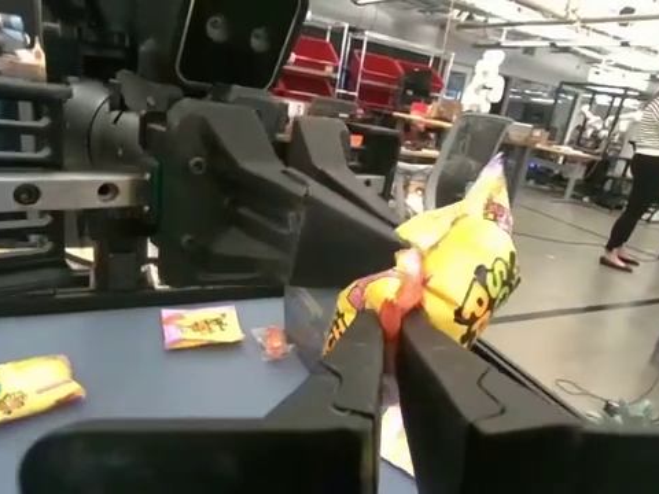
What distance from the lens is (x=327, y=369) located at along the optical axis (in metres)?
0.072

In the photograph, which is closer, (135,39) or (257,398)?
(135,39)

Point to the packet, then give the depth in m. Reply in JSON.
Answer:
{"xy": [402, 294], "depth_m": 0.102}

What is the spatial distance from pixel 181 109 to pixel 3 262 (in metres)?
0.066

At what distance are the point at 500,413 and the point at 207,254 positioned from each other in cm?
10.9

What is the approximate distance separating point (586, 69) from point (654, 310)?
11.196 feet

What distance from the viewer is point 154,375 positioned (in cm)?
40.5

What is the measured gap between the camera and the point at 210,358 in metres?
0.438

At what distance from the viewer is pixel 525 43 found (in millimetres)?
5047

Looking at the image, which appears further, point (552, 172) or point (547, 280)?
point (552, 172)

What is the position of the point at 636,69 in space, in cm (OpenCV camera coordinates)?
(354.0, -205.2, 495.4)

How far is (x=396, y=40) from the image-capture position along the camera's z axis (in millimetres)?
4475

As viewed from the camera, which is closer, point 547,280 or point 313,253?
point 313,253

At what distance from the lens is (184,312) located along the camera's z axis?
49.6 centimetres

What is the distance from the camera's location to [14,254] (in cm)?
12.8

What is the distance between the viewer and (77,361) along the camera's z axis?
406mm

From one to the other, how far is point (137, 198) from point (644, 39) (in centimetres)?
637.2

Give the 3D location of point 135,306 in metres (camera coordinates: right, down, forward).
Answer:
(-0.217, 0.067, 0.504)
